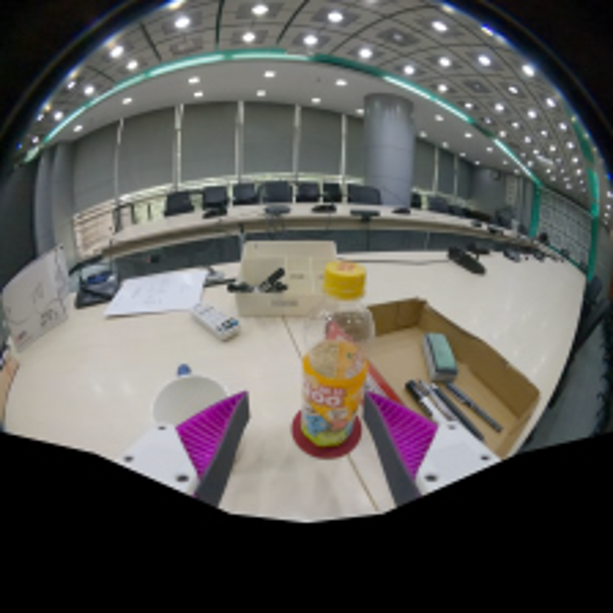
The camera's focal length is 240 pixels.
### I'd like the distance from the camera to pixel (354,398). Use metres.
0.21

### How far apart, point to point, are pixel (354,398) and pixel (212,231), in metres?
1.71

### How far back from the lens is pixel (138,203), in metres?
3.62

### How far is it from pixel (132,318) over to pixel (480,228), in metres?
3.47

